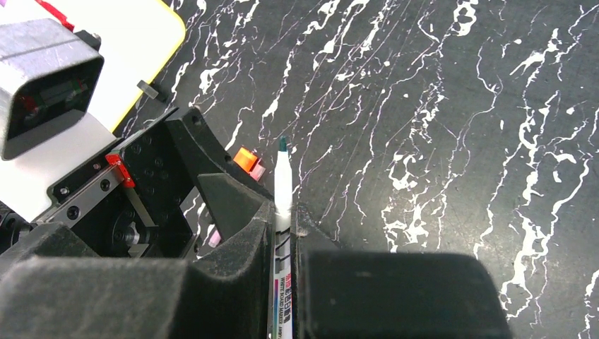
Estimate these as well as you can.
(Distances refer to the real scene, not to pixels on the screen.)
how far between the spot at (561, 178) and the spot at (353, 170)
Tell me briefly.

198 mm

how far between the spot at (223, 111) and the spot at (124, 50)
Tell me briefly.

167 mm

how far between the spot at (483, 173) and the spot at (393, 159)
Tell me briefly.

90 mm

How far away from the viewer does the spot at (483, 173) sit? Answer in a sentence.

The depth is 310 mm.

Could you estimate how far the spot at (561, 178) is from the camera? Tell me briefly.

Close to 287 mm.

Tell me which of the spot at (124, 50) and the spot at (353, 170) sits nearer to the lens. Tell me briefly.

Looks like the spot at (353, 170).

